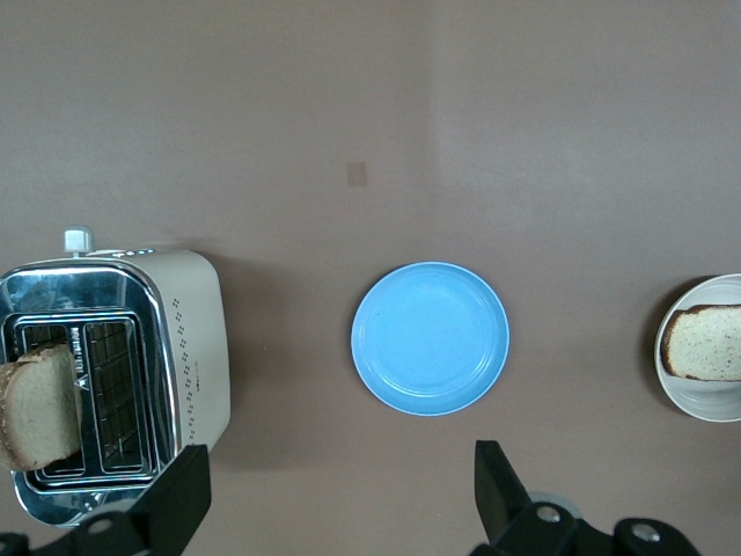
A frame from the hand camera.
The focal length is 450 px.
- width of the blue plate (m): 0.199
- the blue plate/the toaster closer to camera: toaster
